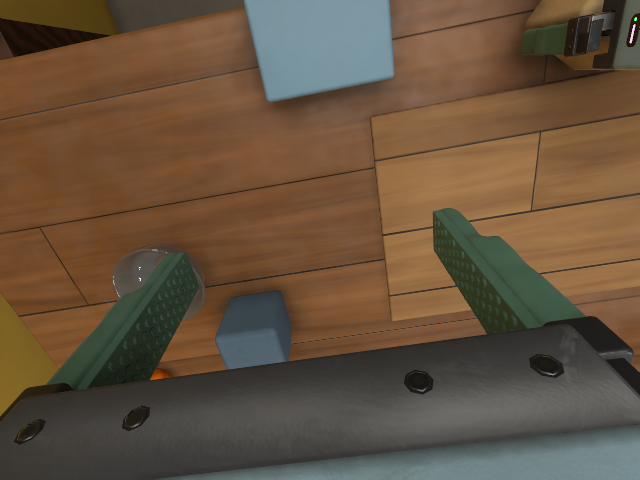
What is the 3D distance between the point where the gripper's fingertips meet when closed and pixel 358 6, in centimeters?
25.9

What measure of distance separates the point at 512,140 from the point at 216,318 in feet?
1.52

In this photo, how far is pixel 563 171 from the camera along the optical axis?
40.2cm

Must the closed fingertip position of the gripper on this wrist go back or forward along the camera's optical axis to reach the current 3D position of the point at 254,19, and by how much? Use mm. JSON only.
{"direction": "forward", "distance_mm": 147}

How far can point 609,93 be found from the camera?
0.36 metres

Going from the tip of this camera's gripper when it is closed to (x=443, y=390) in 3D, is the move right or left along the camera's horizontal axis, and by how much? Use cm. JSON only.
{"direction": "right", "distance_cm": 2.5}

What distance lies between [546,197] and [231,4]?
1.05m

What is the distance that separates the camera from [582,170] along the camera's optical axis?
40.1cm

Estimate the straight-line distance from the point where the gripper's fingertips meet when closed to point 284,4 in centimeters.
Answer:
25.8

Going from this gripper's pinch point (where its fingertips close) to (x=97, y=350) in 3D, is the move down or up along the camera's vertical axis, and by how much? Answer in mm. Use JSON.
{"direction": "down", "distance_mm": 28}

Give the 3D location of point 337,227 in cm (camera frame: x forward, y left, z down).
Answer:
(43.9, -2.3, -1.6)

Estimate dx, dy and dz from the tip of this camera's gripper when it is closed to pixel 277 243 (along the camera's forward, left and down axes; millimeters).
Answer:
(297, 53, 0)

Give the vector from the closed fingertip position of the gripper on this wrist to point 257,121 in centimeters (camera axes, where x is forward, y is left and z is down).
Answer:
(22.5, 6.6, -13.9)

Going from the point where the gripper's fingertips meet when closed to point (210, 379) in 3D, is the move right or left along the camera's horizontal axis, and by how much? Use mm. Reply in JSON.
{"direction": "left", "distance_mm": 17}

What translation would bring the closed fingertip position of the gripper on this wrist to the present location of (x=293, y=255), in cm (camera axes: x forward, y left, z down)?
(30.6, 3.2, 1.6)

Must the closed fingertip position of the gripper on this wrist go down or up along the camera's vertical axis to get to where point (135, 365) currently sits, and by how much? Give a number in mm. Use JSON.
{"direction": "down", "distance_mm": 35}

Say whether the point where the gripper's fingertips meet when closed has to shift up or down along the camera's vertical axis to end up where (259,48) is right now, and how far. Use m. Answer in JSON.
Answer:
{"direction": "up", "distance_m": 0.183}

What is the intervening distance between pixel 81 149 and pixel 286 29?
0.28 m

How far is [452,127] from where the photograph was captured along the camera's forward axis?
1.238ft

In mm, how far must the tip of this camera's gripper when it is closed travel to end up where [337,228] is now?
289
